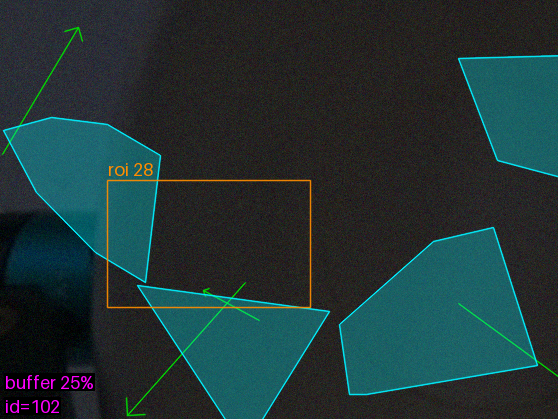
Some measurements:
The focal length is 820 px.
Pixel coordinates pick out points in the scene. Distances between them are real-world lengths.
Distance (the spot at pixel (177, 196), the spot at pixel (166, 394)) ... 1.9 centimeters
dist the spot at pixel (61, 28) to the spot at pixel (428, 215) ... 16.3 centimeters
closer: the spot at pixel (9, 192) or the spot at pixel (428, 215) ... the spot at pixel (428, 215)
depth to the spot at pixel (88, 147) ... 23.7 centimeters
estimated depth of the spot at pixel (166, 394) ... 8.2 centimeters
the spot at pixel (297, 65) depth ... 9.6 centimeters
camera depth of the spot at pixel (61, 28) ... 25.0 centimeters
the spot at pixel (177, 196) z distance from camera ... 8.6 centimeters
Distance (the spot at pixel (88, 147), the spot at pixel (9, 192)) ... 2.4 centimeters
